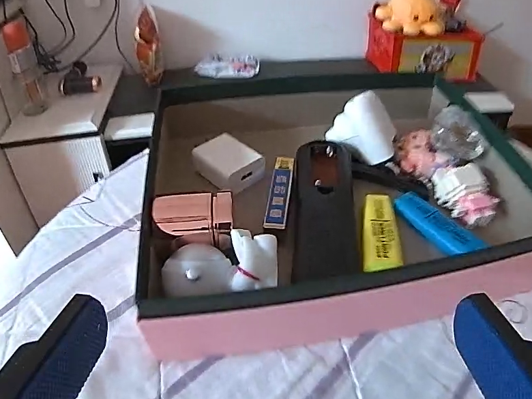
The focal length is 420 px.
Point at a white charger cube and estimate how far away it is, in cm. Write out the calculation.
Position in the image: (224, 159)
Edge pixels: (200, 145), (255, 181)
Apparent span = sqrt((255 - 200)**2 + (181 - 145)**2) = 66 px
Actual span ~ 5.7 cm
Distance from the camera = focal length * actual span / apparent span = 420 * 5.7 / 66 = 36.3 cm
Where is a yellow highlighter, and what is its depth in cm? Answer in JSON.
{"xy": [379, 221], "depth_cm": 29.4}
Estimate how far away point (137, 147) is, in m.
1.048
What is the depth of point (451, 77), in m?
1.227
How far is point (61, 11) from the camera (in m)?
1.099
